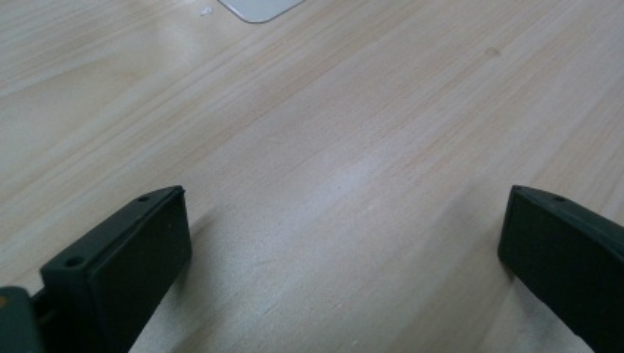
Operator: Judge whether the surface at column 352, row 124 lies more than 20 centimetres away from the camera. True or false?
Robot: false
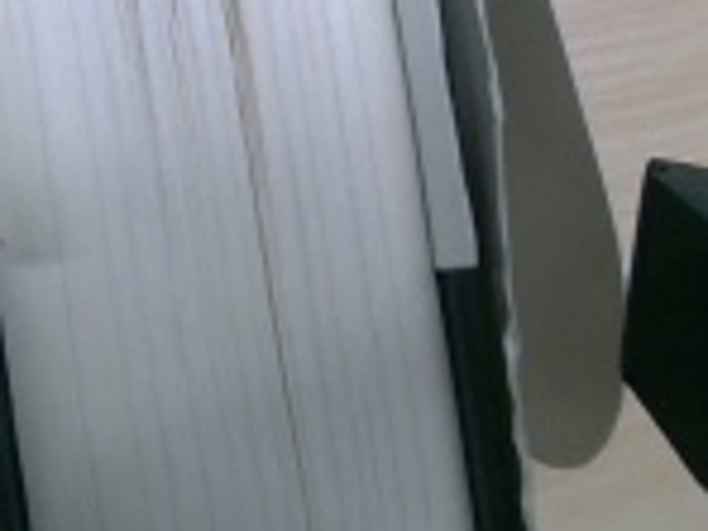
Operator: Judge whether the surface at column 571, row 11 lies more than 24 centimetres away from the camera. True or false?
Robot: true
